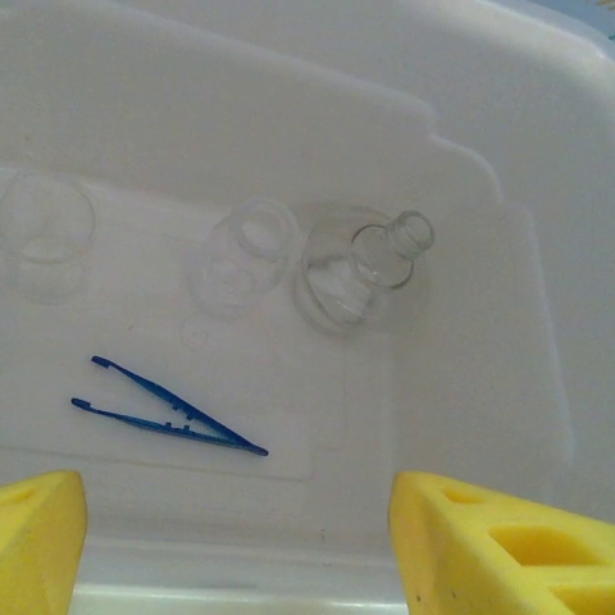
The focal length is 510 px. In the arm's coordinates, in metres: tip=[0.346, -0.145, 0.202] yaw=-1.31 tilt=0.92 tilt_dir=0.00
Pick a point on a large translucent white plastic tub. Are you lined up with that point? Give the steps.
Large translucent white plastic tub: pixel (495, 118)
Going straight down, the gripper lands at: (121, 522)
Gap right in the image ≈ 0.143 m
Gap up in the image ≈ 0.172 m
Image right, in the arm's axes = (cos(yaw), sin(yaw)) = (cos(-1.31), sin(-1.31)) = (0.258, -0.966)
Image up, in the arm's axes = (-sin(yaw), cos(yaw)) = (0.966, 0.258)
Move = gap right × image right + gap up × image up = 0.143 × (0.258, -0.966) + 0.172 × (0.966, 0.258) = (0.203, -0.094) m
Goal = tip + move = (0.346, -0.145) + (0.203, -0.094) = (0.549, -0.239) m
Length of the move = √(0.203² + (-0.094)²) = 0.224 m
Lined up (within 0.02 m)? 0.224 ≥ 0.02, so no
